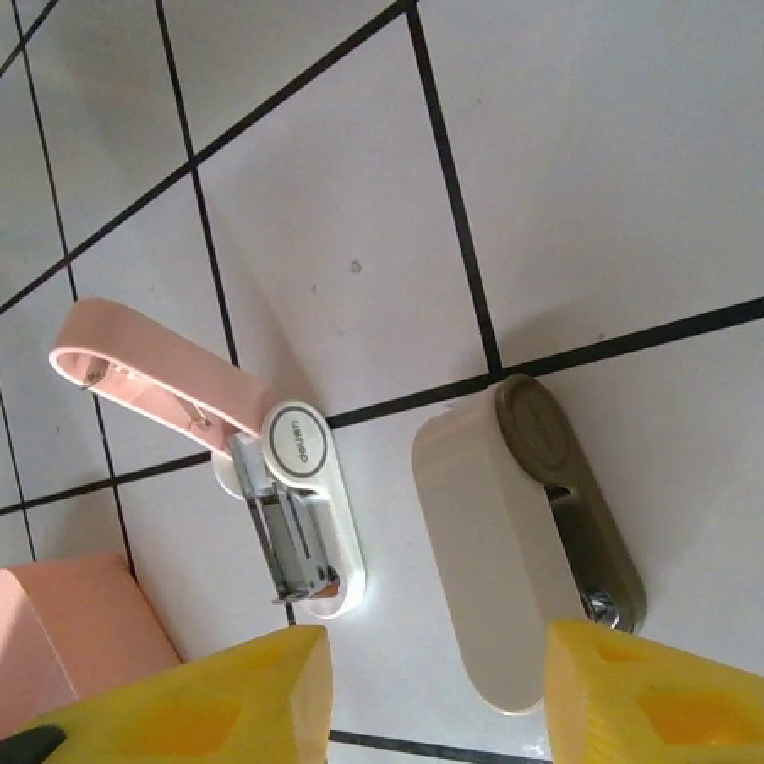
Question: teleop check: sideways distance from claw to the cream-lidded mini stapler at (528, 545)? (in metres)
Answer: Estimate: 0.018 metres to the right.

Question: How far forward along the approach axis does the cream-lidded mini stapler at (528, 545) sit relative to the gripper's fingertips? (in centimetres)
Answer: 3.5 centimetres along the approach axis.

